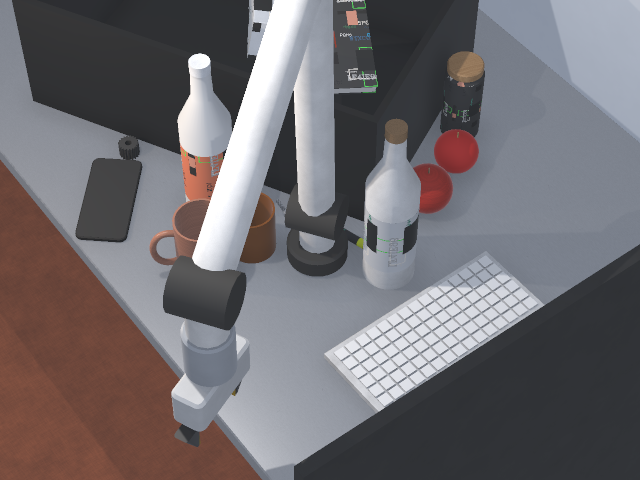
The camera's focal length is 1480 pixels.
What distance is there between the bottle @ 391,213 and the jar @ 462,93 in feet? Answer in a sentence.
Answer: The Euclidean distance from the bottle @ 391,213 to the jar @ 462,93 measures 1.0 ft.
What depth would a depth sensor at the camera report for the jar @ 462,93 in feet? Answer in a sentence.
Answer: Looking through the camera, the jar @ 462,93 is about 7.4 ft away.
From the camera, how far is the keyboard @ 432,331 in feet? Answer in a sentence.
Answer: Measured from the camera, the keyboard @ 432,331 is 6.8 ft away.
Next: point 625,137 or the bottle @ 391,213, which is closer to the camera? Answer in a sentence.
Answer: Looking at point 625,137 and the bottle @ 391,213, the camera sits closer to the bottle @ 391,213.
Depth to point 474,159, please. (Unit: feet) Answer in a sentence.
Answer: Point 474,159 has a depth from the camera of 7.4 ft.
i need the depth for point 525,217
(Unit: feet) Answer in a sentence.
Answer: Point 525,217 appears at a camera distance of 7.3 ft.
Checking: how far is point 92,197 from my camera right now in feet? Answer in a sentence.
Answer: The camera depth at point 92,197 is 7.4 ft.
